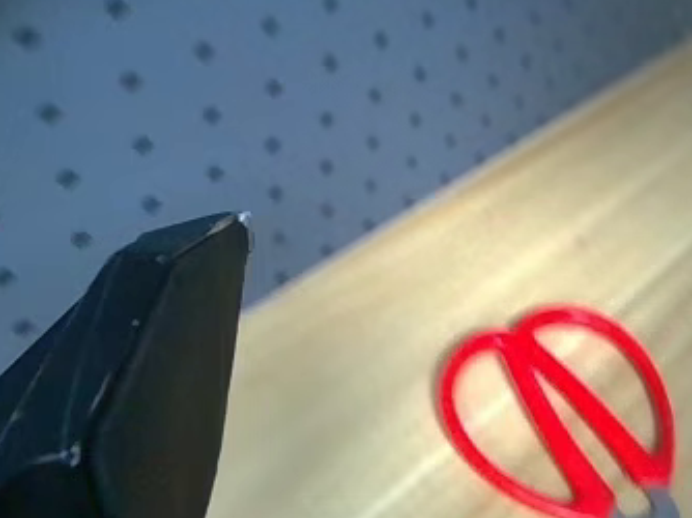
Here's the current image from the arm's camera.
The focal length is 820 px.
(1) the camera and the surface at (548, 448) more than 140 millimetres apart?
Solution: yep
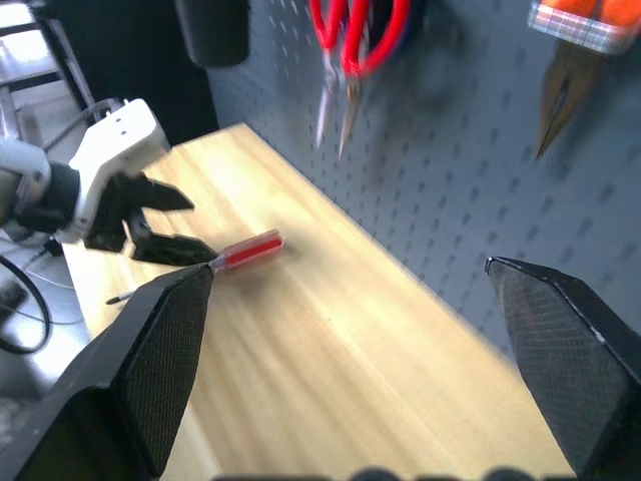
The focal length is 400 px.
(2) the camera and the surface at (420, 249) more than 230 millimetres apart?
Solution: yep
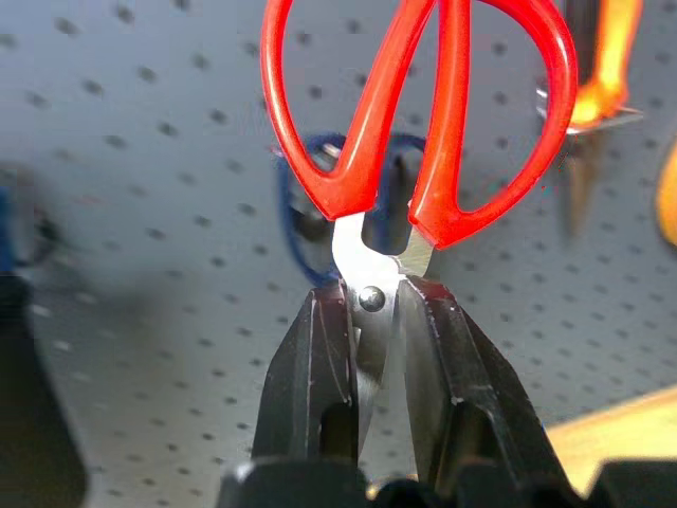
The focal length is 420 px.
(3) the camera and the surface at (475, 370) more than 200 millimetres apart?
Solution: nope
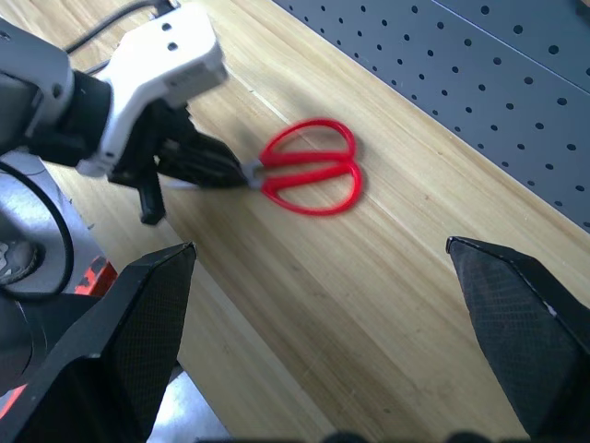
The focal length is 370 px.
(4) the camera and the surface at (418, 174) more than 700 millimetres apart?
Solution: nope
